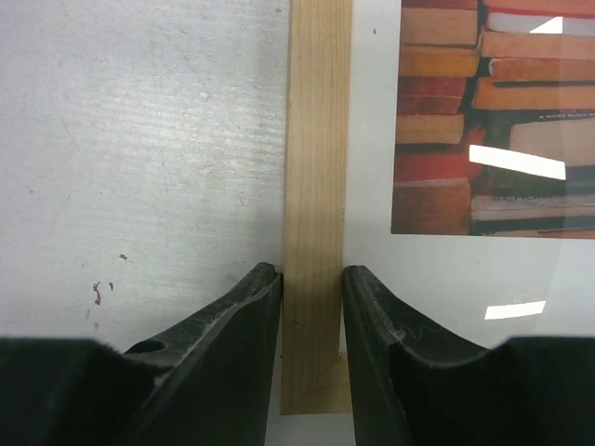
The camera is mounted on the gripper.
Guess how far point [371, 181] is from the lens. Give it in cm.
15.4 centimetres
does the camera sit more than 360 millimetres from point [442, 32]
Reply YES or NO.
NO
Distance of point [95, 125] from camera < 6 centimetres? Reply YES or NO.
NO
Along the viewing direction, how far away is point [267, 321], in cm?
10.5 centimetres
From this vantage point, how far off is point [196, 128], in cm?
15.2 centimetres
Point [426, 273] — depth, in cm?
16.0 centimetres
